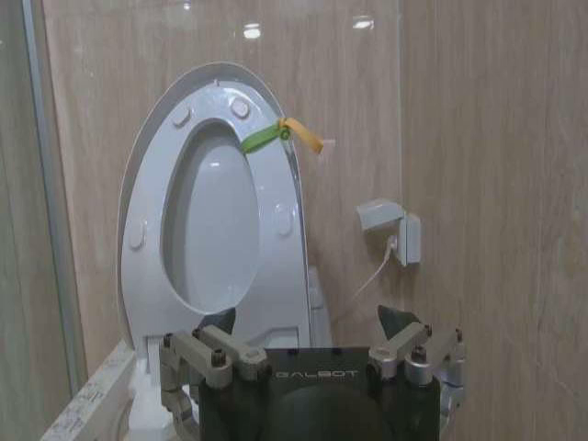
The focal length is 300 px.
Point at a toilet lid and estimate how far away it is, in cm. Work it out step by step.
Location: (211, 234)
Opposite edges: (120, 209), (300, 202)
Span in the image = sqrt((300 - 120)^2 + (209 - 202)^2) = 180 px
True span: about 36.8 cm
Distance from the camera = focal length * true span / span in the image = 300 * 36.8 / 180 = 61.3 cm
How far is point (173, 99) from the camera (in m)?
0.654
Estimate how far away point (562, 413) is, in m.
0.353
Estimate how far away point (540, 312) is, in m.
0.378
